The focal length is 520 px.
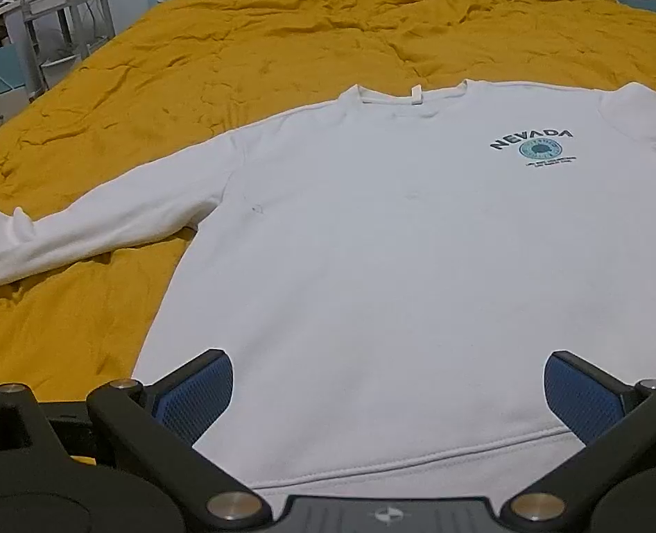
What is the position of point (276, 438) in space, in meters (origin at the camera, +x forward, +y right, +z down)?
(0.251, -0.027, 0.087)

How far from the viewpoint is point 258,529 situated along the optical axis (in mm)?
61

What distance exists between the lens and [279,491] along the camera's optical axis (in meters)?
0.228

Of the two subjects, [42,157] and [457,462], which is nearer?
[457,462]

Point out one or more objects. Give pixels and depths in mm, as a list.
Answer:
- flat sweatshirt (454, 255): 368 mm

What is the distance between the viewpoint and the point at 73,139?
74.5 centimetres

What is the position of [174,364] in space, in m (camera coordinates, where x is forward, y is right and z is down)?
(0.307, -0.096, 0.061)

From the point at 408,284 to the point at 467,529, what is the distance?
290 mm

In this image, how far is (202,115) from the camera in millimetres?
740

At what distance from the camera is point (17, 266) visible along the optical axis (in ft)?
1.476

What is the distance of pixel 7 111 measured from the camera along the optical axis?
180.0 cm

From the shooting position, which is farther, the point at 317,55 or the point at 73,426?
the point at 317,55

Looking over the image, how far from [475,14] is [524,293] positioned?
97.3 centimetres

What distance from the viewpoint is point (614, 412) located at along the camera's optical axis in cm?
9.7

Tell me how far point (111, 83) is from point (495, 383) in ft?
3.277

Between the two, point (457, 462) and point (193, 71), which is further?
point (193, 71)

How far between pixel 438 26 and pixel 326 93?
1.380 ft

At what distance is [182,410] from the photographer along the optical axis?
0.389ft
